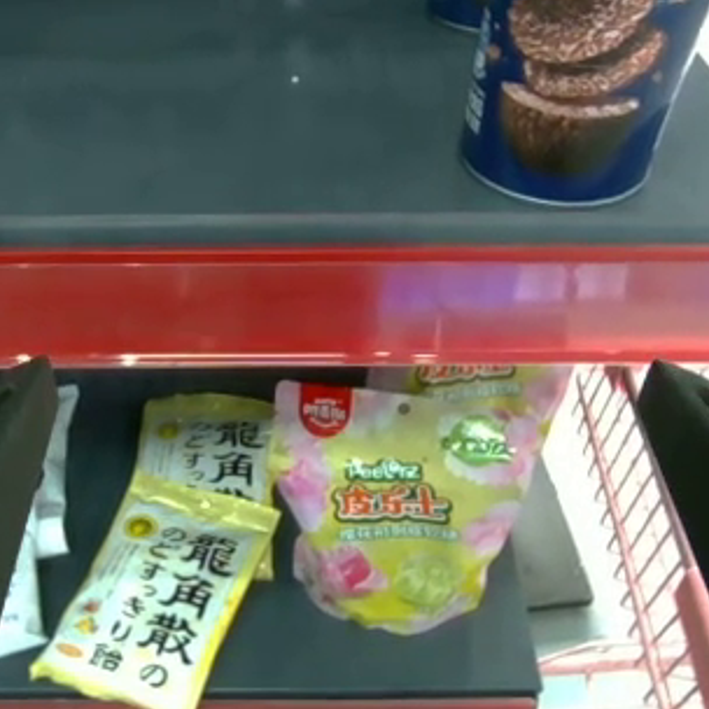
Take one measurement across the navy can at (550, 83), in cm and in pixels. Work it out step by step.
Real size: about 5.9 cm
Edges: (475, 70), (670, 104)
Apparent size = sqrt((670 - 475)^2 + (104 - 70)^2) = 198 px
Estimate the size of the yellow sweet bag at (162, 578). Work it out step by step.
Real size: about 18.1 cm
Edges: (110, 698), (201, 491)
Apparent size = sqrt((201 - 110)^2 + (698 - 491)^2) = 226 px
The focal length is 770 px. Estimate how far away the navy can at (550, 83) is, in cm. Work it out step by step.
Distance from the camera = focal length * real size / apparent size = 770 * 5.9 / 198 = 22.9 cm
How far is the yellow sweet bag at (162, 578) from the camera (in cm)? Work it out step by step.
Distance from the camera = focal length * real size / apparent size = 770 * 18.1 / 226 = 61.7 cm
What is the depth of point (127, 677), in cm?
55.7
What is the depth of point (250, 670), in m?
0.582
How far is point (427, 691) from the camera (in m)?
0.574
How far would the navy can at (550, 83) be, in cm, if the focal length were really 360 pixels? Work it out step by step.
Distance from the camera = focal length * real size / apparent size = 360 * 5.9 / 198 = 10.7 cm
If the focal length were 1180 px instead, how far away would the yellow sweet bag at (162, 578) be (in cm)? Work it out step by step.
Distance from the camera = focal length * real size / apparent size = 1180 * 18.1 / 226 = 94.5 cm
